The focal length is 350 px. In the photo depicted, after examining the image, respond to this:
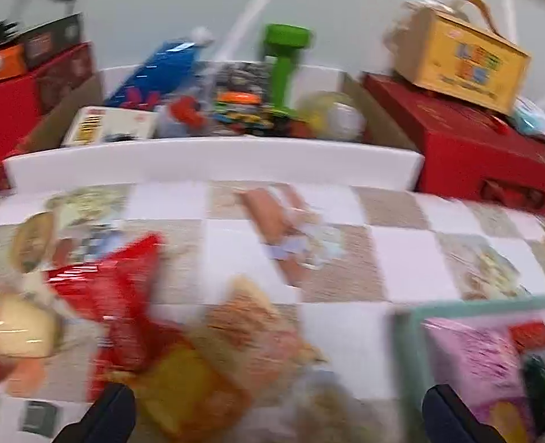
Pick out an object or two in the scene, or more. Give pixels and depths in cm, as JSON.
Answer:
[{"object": "checked tablecloth", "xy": [399, 249], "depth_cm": 25.7}]

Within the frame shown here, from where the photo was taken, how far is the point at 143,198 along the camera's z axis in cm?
26.0

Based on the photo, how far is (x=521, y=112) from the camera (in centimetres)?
47.6

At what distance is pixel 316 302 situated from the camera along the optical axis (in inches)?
8.53

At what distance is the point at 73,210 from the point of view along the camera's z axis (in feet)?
0.794

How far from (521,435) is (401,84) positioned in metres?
0.535

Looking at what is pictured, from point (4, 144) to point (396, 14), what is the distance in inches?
24.19

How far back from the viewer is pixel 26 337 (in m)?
0.148

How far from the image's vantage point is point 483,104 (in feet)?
1.628

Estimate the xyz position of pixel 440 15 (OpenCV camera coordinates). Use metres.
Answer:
(0.231, -0.307, 0.403)

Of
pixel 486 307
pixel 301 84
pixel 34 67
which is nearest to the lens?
pixel 486 307

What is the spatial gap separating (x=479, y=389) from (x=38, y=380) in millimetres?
241

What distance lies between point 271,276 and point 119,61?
1.644 feet

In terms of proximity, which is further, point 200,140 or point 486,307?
point 200,140

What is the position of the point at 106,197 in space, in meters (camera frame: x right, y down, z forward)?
(-0.129, -0.023, 0.257)

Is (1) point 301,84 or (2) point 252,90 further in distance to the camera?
(1) point 301,84

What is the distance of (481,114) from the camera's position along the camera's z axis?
49.4 cm

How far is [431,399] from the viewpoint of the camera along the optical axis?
0.093m
